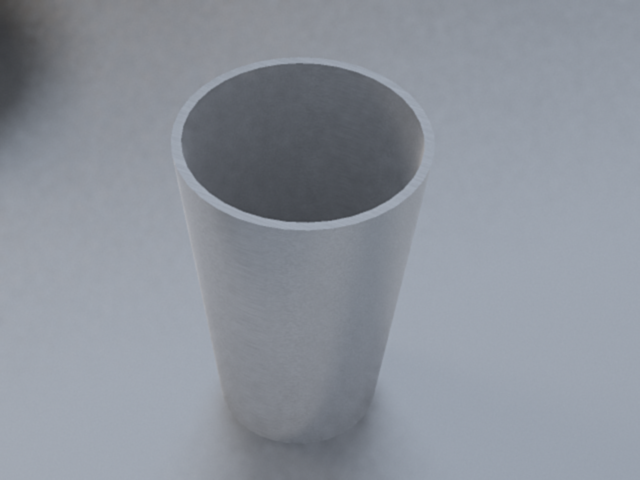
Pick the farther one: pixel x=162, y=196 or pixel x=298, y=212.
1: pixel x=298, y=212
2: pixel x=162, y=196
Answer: 2
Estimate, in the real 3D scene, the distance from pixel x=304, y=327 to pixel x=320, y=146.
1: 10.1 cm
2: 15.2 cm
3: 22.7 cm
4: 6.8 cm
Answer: 4
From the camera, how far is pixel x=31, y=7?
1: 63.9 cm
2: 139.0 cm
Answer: 1
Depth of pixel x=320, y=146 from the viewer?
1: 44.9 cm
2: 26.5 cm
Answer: 1
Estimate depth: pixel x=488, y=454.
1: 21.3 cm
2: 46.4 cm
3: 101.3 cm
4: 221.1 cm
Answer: 2
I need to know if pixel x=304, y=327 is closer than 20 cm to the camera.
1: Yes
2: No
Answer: 2
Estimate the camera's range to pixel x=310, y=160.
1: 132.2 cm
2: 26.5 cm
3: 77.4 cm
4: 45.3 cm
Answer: 4
